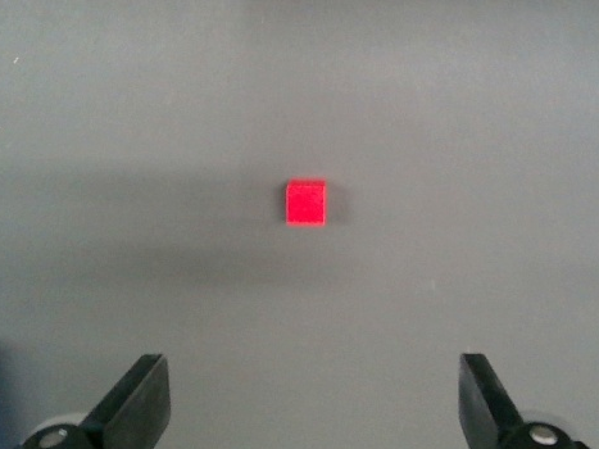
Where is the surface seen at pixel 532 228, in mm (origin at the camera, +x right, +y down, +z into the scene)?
(236, 5, 486)

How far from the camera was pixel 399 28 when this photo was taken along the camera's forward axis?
0.439m

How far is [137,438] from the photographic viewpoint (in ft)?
0.450

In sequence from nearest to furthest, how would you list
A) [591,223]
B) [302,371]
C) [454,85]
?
[454,85], [591,223], [302,371]

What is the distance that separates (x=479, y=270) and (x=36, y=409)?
0.509 meters

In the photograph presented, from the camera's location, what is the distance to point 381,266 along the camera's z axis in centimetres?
50.8

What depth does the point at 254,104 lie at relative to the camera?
0.468 metres

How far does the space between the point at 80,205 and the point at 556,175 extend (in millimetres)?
473

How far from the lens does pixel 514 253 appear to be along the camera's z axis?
49.5cm

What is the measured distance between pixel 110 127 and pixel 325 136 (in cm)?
20.5

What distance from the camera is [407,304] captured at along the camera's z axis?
0.519 meters

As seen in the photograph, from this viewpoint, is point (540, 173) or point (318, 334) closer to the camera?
point (540, 173)

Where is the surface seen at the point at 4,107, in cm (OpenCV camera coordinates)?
(-27.9, -11.2, 48.4)

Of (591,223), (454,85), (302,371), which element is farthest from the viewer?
(302,371)

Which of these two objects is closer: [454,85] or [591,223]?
[454,85]

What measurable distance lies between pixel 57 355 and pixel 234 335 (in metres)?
0.194

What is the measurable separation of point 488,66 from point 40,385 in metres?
0.576

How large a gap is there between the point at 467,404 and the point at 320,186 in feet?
1.132

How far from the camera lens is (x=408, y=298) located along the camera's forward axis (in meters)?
0.517

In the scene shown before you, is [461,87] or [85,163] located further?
[85,163]

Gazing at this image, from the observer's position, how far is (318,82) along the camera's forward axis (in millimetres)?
458

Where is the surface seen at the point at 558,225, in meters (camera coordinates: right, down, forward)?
(0.262, 0.001, 0.483)

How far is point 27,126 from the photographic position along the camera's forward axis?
19.21 inches
